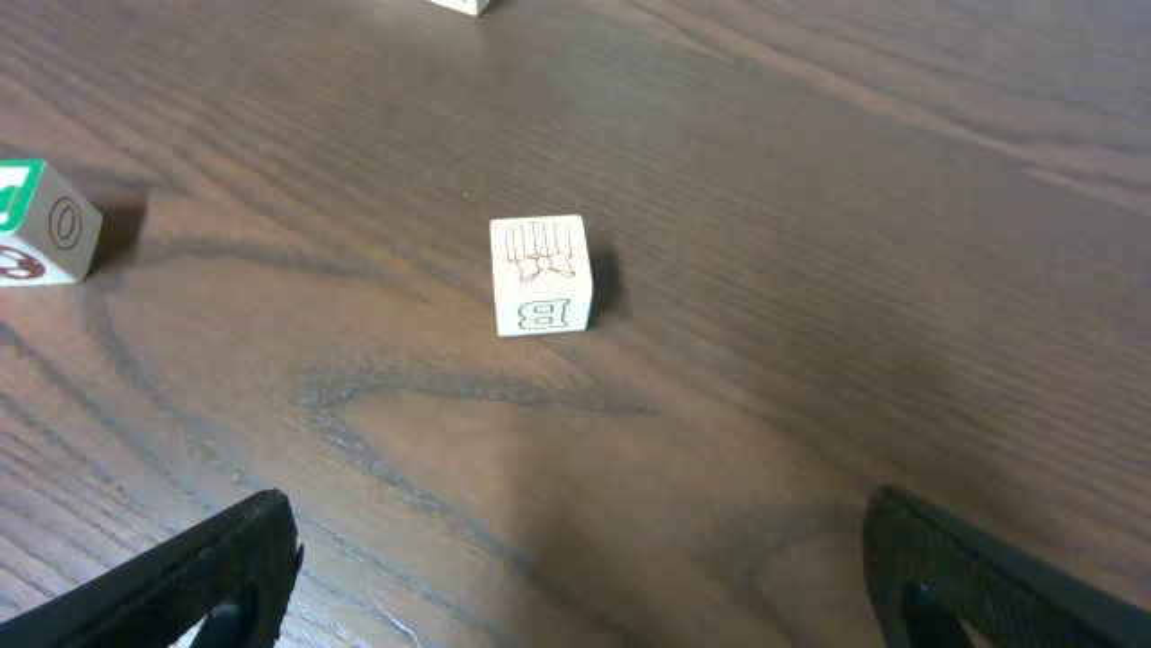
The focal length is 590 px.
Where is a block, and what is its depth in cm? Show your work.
Location: (542, 263)
Opposite edges: (538, 216), (546, 333)
Size in pixels = √((546 - 538)² + (333 - 216)²) = 117 px
Physical size ≈ 3.9 cm
Distance from the camera = focal length × physical size / size in pixels = 590 × 3.9 / 117 = 19.7 cm
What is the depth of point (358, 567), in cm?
16.6
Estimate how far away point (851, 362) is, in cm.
20.7
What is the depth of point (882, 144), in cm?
25.9
